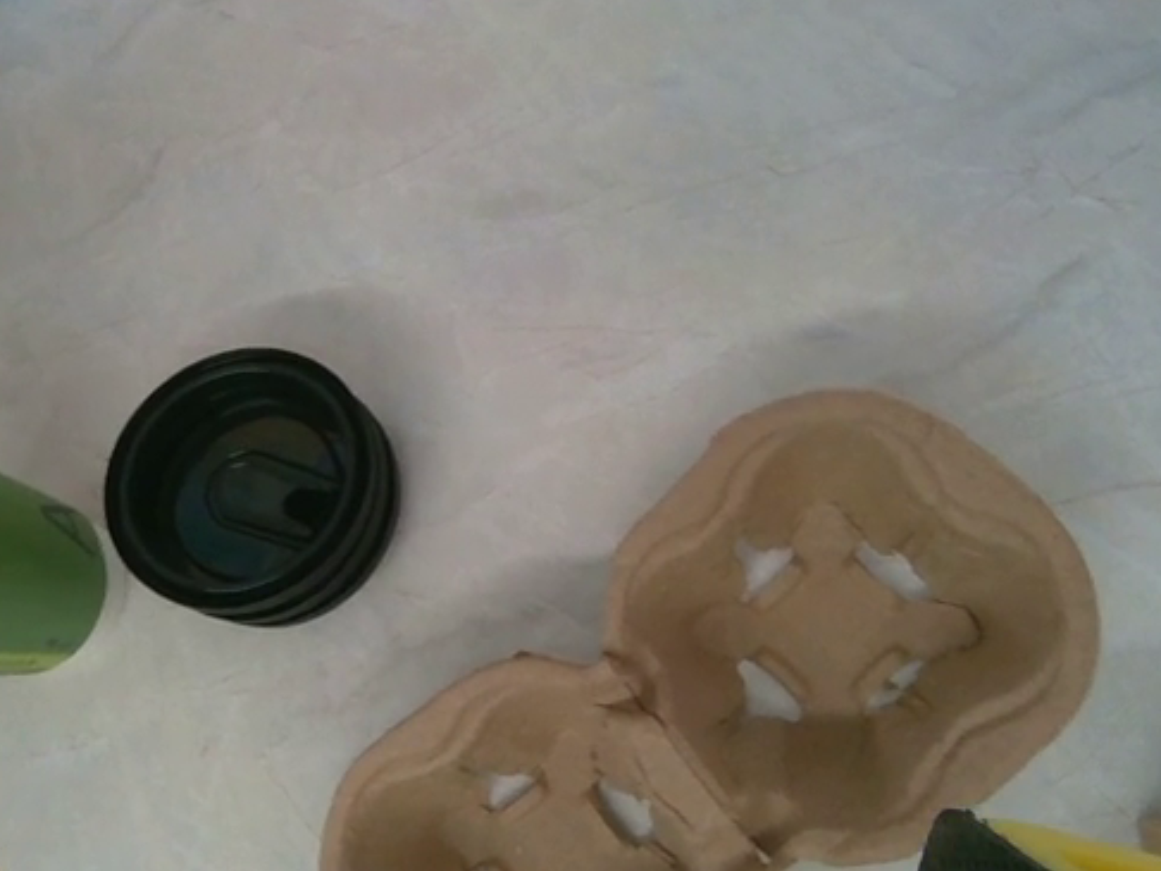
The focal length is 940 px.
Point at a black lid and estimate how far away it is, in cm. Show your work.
Pixel: (251, 483)
Endpoints: (129, 424), (383, 551)
Size in the image = sqrt((383 - 129)**2 + (551 - 424)**2) = 284 px
True size ~ 9.4 cm
Distance from the camera = focal length * true size / size in the image = 940 * 9.4 / 284 = 31.1 cm
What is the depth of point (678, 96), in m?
0.33
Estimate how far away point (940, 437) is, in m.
0.23
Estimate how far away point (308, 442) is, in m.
0.32
